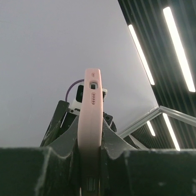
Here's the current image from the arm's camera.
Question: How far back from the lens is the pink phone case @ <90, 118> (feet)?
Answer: Around 0.3 feet.

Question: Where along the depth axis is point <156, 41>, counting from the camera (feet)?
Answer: Around 8.3 feet.

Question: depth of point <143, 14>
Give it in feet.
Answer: Around 8.2 feet.

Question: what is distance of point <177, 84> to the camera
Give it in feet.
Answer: Around 8.5 feet.

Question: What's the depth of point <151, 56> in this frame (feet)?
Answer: Around 9.2 feet.

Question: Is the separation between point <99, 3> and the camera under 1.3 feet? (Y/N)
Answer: N.

